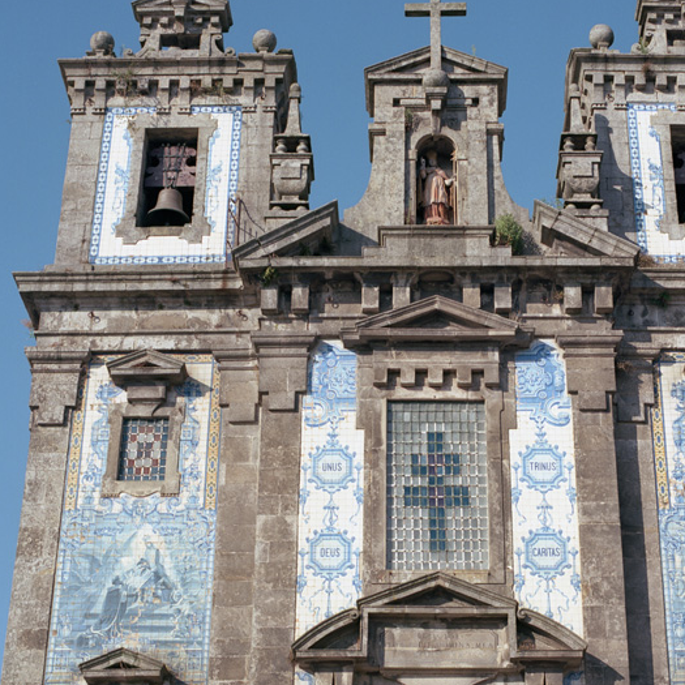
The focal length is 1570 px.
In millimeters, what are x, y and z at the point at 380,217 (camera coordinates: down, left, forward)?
(-1895, -575, 23883)

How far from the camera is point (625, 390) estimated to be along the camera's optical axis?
73.6 ft

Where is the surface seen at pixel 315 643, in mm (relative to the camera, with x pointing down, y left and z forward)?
(3857, 354, 19999)

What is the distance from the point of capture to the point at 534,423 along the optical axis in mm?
21873

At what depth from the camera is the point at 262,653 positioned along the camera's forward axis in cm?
2020

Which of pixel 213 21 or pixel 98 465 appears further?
pixel 213 21

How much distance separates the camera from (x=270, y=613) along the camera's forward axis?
67.2ft

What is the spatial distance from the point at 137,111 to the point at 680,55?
8914 mm

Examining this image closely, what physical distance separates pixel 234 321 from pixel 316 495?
3.28 meters

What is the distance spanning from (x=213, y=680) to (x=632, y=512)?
6149mm

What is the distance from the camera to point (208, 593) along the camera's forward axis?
69.4 feet

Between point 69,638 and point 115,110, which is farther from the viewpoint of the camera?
point 115,110

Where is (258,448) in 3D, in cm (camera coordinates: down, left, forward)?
(148, 117, 2197)

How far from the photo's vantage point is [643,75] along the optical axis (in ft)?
84.2

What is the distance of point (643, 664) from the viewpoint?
2038cm

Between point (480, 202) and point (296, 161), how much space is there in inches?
114

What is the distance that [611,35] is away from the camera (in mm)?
26082

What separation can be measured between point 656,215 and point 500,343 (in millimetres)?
3870

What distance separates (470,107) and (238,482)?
7.18 meters

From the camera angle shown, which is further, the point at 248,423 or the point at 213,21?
the point at 213,21

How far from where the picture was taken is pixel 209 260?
24.1 metres
